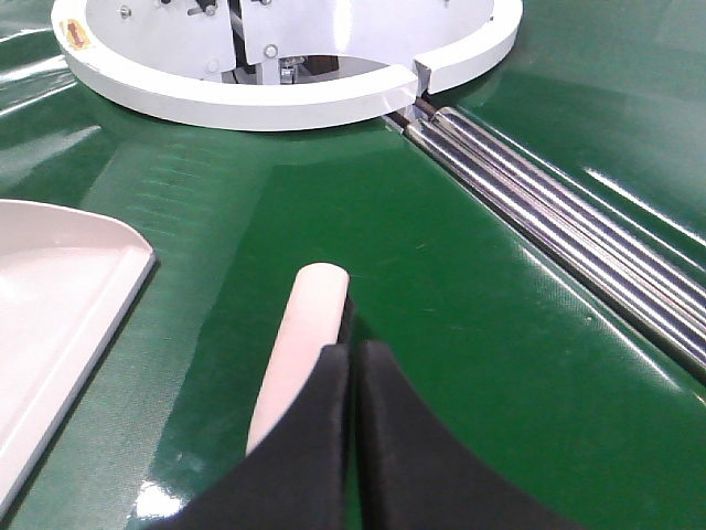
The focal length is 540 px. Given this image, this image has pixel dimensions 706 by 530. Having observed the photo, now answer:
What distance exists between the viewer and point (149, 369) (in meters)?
0.383

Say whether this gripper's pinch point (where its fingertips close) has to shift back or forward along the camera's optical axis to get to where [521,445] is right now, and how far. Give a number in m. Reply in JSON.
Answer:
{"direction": "forward", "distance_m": 0.232}

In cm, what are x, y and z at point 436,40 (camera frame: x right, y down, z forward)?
(14.6, -36.3, 96.7)

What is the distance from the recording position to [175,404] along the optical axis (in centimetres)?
36.5

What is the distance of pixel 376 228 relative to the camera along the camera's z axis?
1.615 ft

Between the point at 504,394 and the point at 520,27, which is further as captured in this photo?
the point at 520,27

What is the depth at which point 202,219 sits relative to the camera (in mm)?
491

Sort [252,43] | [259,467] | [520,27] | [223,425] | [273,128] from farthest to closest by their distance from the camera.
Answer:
[252,43], [520,27], [273,128], [223,425], [259,467]

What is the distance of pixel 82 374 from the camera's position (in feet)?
1.227

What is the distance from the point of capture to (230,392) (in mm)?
372

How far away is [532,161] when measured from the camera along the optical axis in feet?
1.892

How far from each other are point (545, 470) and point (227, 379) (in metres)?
0.215

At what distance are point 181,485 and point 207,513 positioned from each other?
11.93 inches

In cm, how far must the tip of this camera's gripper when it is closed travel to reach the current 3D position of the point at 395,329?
29.7

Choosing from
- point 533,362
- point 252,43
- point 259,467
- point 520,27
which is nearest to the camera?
point 259,467

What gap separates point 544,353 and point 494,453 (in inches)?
3.56

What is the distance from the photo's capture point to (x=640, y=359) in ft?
1.319

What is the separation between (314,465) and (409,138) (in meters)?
0.557

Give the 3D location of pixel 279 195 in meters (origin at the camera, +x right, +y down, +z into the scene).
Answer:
(-0.070, -0.048, 0.518)

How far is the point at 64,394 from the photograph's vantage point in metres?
0.362

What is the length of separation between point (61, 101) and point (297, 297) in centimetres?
43.4

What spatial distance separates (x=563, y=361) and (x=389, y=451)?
35.8 cm

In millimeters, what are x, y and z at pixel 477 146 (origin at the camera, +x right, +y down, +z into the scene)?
(134, -108, 592)

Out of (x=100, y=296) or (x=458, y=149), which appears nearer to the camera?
(x=100, y=296)

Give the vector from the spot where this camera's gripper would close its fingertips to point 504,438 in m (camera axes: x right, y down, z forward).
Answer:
(0.098, 0.095, 0.235)

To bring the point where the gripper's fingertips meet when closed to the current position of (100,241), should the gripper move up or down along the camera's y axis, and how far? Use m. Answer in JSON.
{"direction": "up", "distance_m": 0.034}

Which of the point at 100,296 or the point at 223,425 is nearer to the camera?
the point at 223,425
